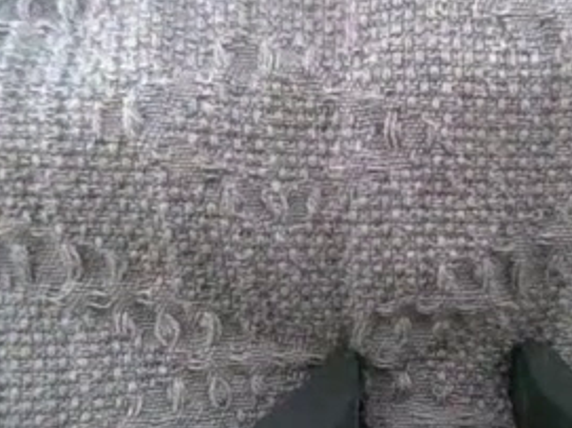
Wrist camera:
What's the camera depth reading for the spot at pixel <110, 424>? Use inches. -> 4.4
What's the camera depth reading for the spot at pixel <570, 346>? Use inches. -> 4.1
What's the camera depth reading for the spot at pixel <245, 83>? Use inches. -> 4.4
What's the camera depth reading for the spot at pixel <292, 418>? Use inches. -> 3.2
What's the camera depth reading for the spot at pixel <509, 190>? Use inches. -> 4.1
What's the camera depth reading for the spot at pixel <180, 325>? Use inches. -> 4.5
